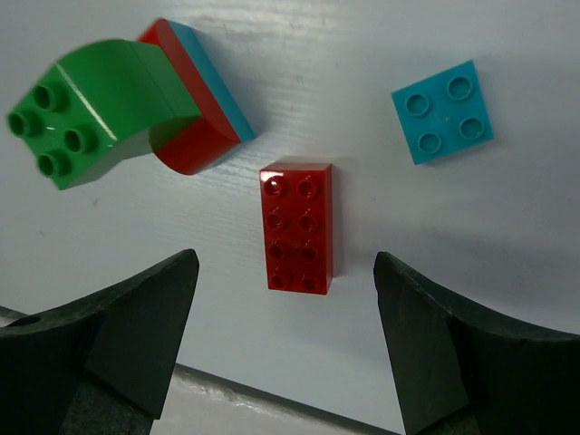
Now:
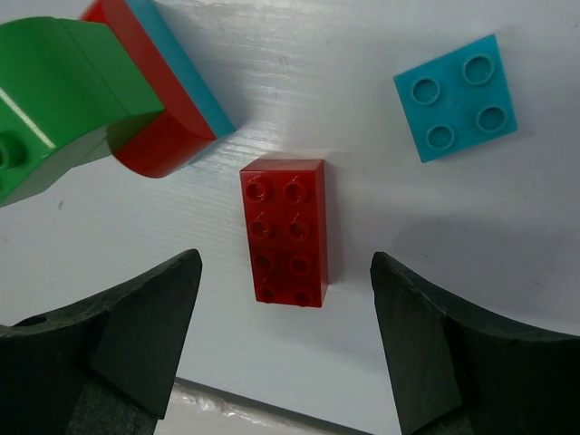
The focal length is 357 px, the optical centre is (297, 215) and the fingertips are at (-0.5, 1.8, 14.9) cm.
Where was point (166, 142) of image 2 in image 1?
[200, 143]
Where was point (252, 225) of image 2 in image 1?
[268, 217]
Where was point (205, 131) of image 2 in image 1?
[232, 135]
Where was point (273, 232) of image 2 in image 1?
[286, 225]
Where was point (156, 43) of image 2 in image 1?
[195, 63]
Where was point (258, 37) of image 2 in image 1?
[279, 59]
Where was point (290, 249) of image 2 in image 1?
[300, 239]
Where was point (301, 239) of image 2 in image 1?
[310, 231]
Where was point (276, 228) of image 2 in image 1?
[289, 221]
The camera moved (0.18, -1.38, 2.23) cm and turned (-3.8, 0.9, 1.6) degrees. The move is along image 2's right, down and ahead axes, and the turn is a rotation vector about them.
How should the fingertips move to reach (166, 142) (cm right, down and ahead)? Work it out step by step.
Match in image 1: (200, 143)
Lens distortion: small
Corrected for the turn = (200, 143) rotated by (3.8, -0.9, -1.6) degrees = (190, 121)
Disparity in x = 190 - 166 = 24 px
Pixels from centre = 190 - 297 = -107 px
Depth = (focal length * move right - pixels from centre * move ahead) / disparity = (357 * 0.18 - (-107) * 2.23) / 24 = (64.26 - (-238.61)) / 24 = 302.87 / 24 = 12.6 cm
Right of the camera = (x - centre x) * depth / focal length = (166 - 297) * 12.6 / 357 = -4.6 cm
Down from the camera = (y - centre y) * depth / focal length = (142 - 215) * 12.6 / 357 = -2.6 cm
Offset = (right, down, depth) - fingertips = (-4.6, -2.6, 12.6) - (-0.5, 1.8, 14.9) = (-4.1, -4.4, -2.3) cm
Between the fingers? no
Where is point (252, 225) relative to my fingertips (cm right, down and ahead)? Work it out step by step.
Match in image 1: (268, 217)
Lens distortion: small
Corrected for the turn = (268, 217) rotated by (3.8, -0.9, -1.6) degrees = (262, 194)
Disparity in y = 194 - 225 = -31 px
Pixels from centre = 194 - 215 = -21 px
Depth = (focal length * move down - pixels from centre * move ahead) / disparity = (357 * (-1.38) - (-21) * 2.23) / (-31) = (-492.66 - (-46.83)) / (-31) = -445.83 / (-31) = 14.4 cm
Right of the camera = (x - centre x) * depth / focal length = (252 - 297) * 14.4 / 357 = -1.8 cm
Down from the camera = (y - centre y) * depth / focal length = (225 - 215) * 14.4 / 357 = 0.4 cm
Offset = (right, down, depth) - fingertips = (-1.8, 0.4, 14.4) - (-0.5, 1.8, 14.9) = (-1.3, -1.4, -0.5) cm
Between the fingers? maybe
